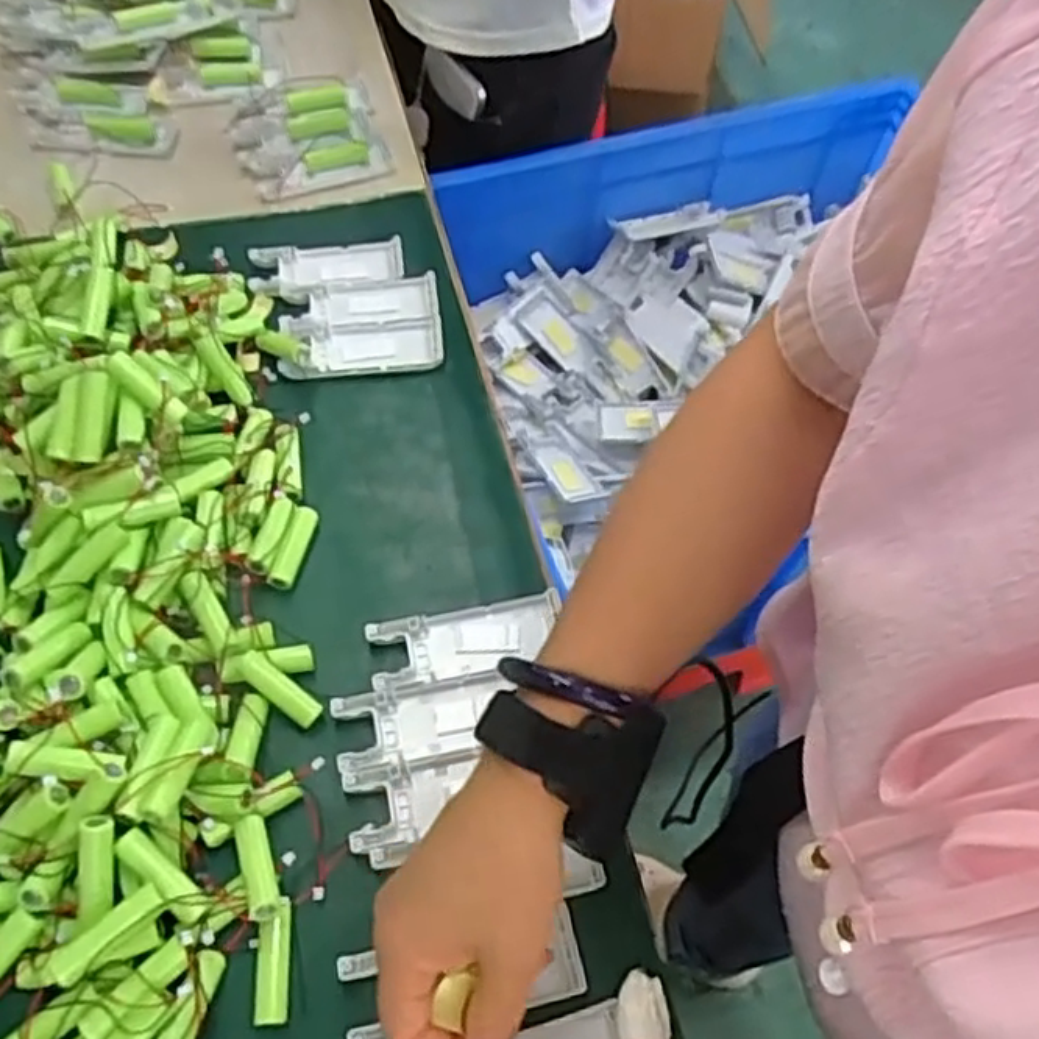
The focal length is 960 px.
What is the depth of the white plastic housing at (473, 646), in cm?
52.2
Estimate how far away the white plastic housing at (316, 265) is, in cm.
67.7
